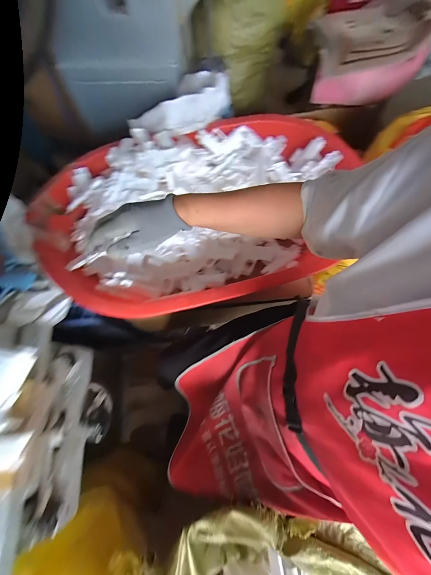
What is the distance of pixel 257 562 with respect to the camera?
1.378 ft

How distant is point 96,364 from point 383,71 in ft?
5.05

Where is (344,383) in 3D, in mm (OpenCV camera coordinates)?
(123, 91, 219)

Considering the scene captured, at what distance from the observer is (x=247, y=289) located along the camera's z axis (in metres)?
0.58

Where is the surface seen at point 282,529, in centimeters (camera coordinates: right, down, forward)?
(11.6, 42.4, 40.3)

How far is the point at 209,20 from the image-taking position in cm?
86.7

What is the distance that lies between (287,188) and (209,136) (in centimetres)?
54.7

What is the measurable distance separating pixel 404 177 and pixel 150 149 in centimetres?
68.6

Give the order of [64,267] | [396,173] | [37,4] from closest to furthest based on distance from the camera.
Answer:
[396,173], [64,267], [37,4]

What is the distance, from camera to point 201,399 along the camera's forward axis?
0.55 m

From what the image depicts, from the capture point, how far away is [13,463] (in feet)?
0.67

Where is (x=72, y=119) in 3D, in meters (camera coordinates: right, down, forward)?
(-0.646, -0.757, 1.038)

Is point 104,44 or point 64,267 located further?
point 104,44

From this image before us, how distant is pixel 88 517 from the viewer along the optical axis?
1.585 feet

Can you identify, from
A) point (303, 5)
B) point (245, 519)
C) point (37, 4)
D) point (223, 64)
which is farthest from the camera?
point (303, 5)

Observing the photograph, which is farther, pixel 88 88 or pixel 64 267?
pixel 88 88

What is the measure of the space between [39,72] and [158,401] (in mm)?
1368

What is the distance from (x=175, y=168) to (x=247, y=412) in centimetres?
70.1

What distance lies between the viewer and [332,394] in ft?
0.77

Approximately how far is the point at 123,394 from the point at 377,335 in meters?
0.96

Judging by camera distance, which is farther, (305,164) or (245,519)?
(305,164)

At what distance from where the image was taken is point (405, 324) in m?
0.17

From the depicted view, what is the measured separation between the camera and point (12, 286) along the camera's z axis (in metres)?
0.58
